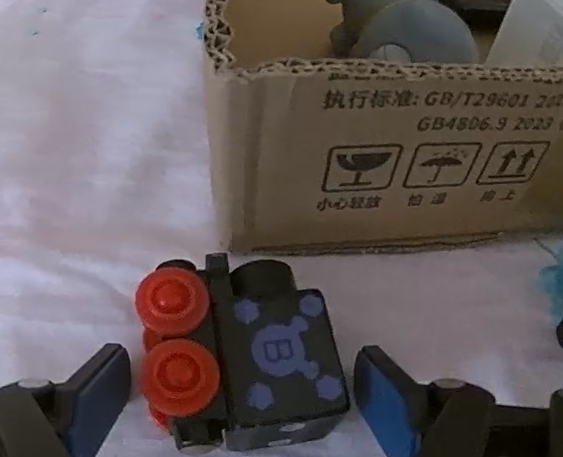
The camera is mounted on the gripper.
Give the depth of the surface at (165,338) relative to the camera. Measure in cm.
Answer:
The camera is 13.7 cm from the surface at (165,338).
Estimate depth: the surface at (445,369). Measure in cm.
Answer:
Its depth is about 16.7 cm.
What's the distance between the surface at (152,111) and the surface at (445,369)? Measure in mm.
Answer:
I'd say 145 mm.
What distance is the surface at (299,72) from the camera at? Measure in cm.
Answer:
Depth: 12.2 cm.
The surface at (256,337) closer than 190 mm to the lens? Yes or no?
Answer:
yes
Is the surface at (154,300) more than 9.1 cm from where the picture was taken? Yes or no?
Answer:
yes
